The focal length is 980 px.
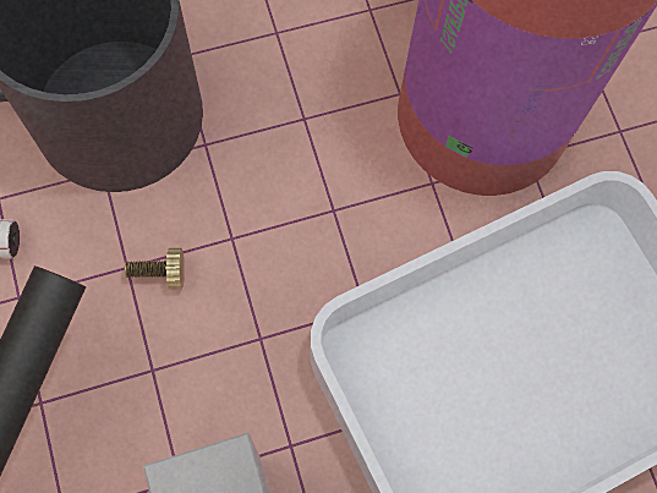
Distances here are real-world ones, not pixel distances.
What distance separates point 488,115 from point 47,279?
0.616 ft

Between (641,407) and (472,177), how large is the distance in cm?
13.1

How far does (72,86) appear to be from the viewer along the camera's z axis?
487 mm

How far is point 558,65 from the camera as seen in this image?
0.350m

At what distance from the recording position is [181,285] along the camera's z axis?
453mm

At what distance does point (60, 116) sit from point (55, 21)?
87 millimetres

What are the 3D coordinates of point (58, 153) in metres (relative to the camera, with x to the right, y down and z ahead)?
(-0.121, -0.042, 0.440)

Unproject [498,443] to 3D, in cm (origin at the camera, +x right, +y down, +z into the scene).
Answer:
(7.7, 8.9, 44.0)

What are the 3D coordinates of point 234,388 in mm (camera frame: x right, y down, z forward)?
(-43, 65, 448)

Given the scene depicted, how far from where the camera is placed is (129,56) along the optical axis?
49.3cm

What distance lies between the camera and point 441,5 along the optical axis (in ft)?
1.178

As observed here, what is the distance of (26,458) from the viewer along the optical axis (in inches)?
17.22

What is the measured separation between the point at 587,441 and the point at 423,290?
0.101 metres

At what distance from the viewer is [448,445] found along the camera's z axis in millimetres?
440

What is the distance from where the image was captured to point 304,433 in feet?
1.453

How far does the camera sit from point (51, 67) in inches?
19.10
